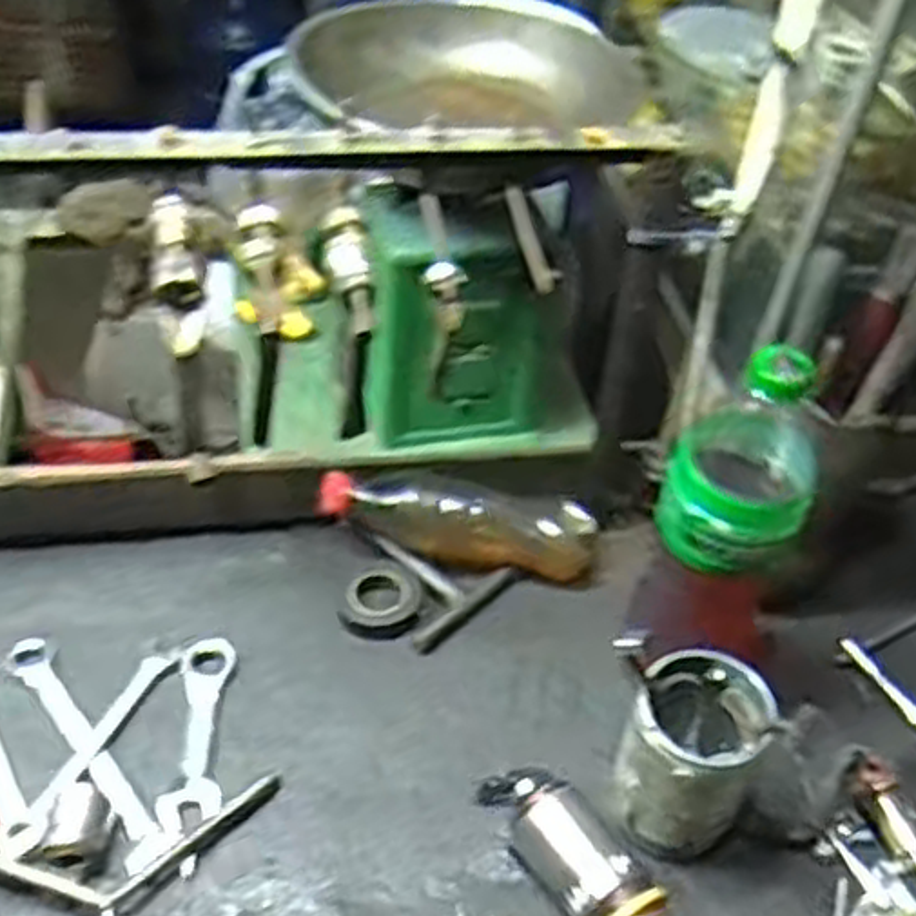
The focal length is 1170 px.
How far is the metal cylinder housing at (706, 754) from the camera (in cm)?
67.5
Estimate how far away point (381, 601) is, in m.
0.796
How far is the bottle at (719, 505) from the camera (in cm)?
68.6
